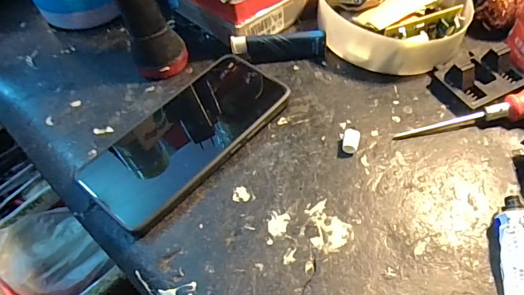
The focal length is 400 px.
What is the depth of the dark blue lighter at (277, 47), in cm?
35.3
